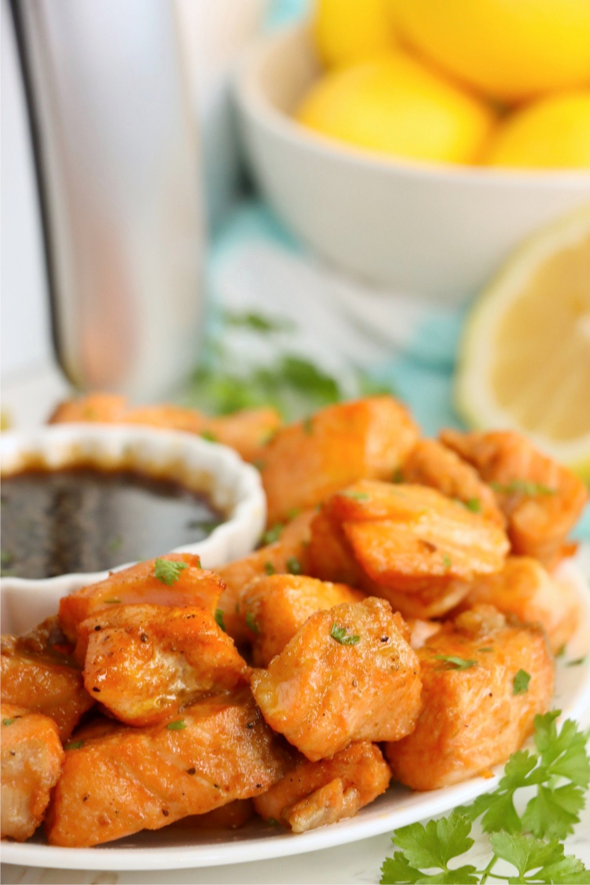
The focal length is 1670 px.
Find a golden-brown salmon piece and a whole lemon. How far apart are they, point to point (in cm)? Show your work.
Golden-brown salmon piece: pixel (163, 772), depth: about 32.9 cm
Whole lemon: pixel (398, 110), depth: about 57.6 cm
Gap across the image: about 19.0 cm
Depth gap = 57.6 - 32.9 = 24.7 cm
Straight-line distance = sqrt(gap across the image^2 + depth gap^2) = sqrt(19.0^2 + 24.7^2) = 31.2 cm
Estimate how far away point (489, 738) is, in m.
0.35
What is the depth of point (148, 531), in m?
0.41
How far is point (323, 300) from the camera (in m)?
0.61
